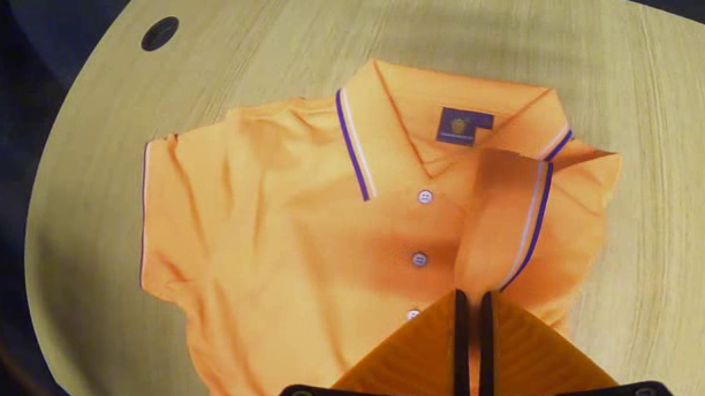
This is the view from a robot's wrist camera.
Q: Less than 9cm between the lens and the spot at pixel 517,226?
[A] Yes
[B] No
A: B
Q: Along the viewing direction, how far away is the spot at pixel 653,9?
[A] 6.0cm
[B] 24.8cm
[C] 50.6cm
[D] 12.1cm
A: B
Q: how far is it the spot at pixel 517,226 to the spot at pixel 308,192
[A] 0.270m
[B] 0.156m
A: B
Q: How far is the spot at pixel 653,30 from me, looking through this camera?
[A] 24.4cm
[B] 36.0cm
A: A
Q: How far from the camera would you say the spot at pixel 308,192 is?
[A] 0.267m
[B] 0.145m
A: A
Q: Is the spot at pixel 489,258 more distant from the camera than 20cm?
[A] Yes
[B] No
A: B
